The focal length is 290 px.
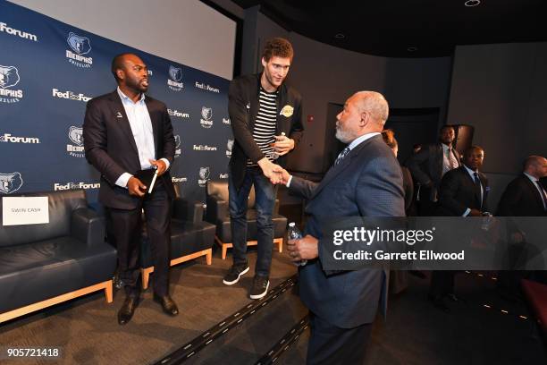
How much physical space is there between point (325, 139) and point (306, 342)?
6396 millimetres

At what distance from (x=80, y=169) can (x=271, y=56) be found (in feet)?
7.96

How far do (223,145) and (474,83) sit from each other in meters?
5.63

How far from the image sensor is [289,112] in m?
2.22

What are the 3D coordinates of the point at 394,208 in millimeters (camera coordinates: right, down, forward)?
(454, 99, 1099)

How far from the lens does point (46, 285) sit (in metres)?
1.96

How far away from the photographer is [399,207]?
1.11 meters

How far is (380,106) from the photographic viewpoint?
1250 millimetres

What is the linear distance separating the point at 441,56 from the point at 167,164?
8034 mm

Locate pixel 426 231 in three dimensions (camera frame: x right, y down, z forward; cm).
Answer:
(96, 30, 184)

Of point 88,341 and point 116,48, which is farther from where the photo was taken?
point 116,48

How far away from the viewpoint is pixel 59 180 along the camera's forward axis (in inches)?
116

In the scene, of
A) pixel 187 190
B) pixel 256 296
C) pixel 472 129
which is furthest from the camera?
pixel 472 129

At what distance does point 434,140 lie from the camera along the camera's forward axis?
7980 mm

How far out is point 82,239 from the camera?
240cm

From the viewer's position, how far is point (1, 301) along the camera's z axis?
1770 mm

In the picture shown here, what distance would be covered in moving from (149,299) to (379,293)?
190 cm

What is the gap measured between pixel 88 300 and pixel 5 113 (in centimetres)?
176

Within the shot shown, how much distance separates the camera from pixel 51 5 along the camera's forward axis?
2.76 meters

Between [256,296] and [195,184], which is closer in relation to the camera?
[256,296]

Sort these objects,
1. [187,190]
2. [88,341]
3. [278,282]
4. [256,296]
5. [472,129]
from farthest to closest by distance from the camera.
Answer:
1. [472,129]
2. [187,190]
3. [278,282]
4. [256,296]
5. [88,341]

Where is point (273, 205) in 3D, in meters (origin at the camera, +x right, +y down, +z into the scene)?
(0.00, 0.18, 2.36)

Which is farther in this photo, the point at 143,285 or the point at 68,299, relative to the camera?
the point at 143,285
